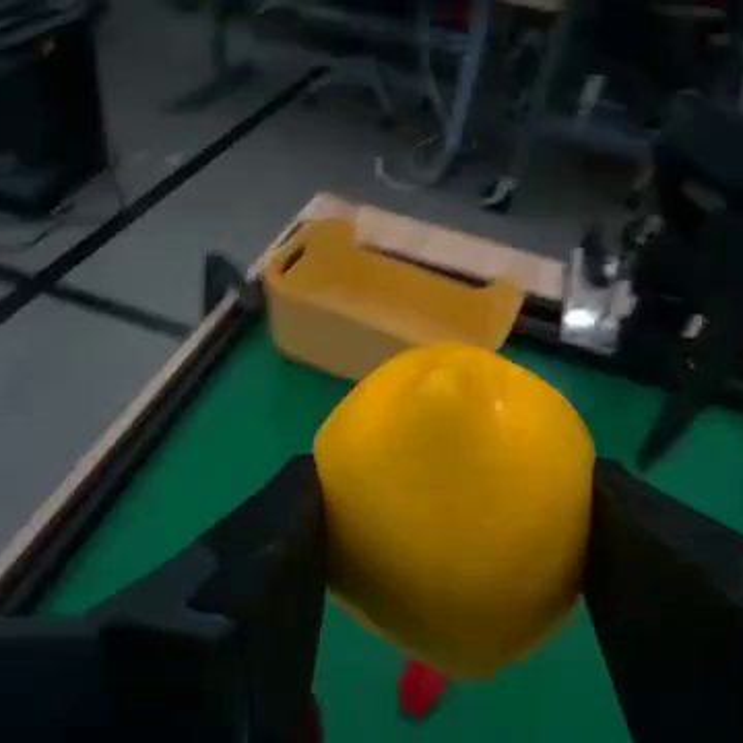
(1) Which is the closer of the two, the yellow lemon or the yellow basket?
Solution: yellow lemon
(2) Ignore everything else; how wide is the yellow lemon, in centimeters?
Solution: 3.7
